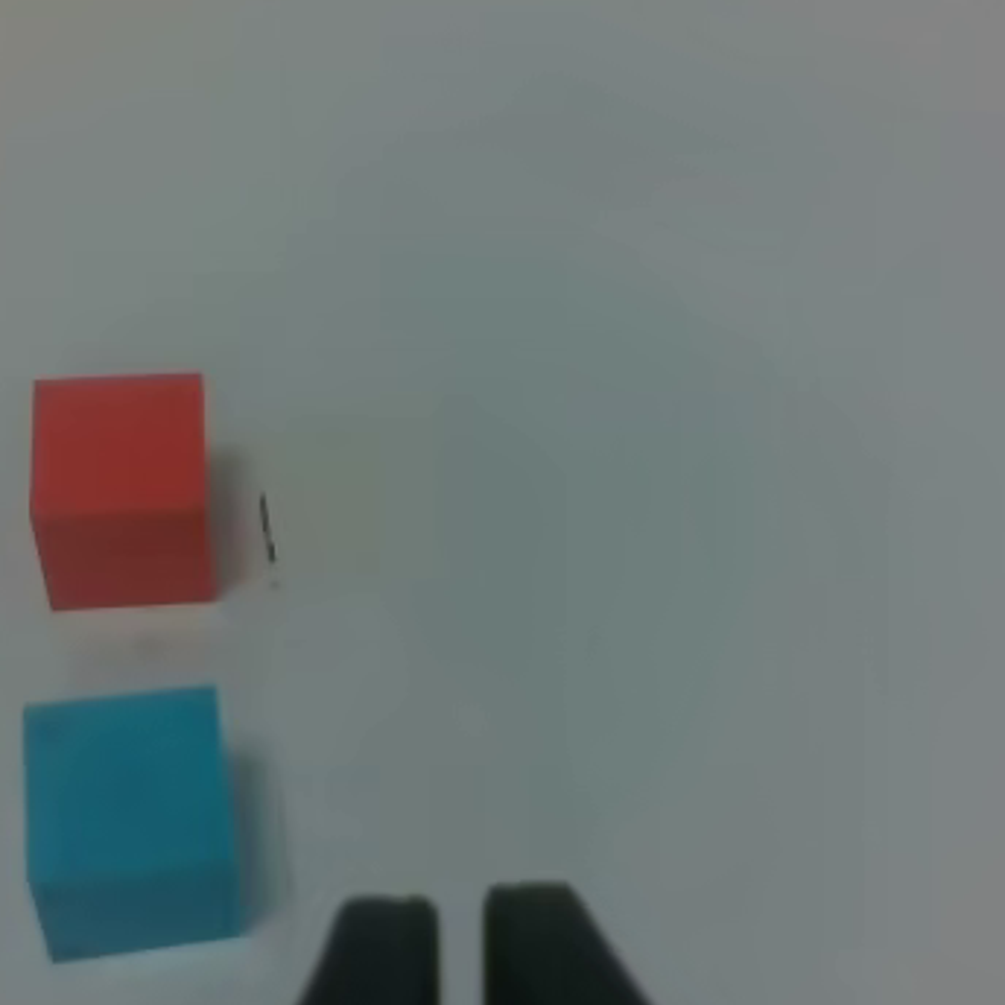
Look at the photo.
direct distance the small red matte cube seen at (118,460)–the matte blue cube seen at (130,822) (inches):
3.5
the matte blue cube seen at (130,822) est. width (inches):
1.6
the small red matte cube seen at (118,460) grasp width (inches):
1.5
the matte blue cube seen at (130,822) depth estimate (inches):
13.6
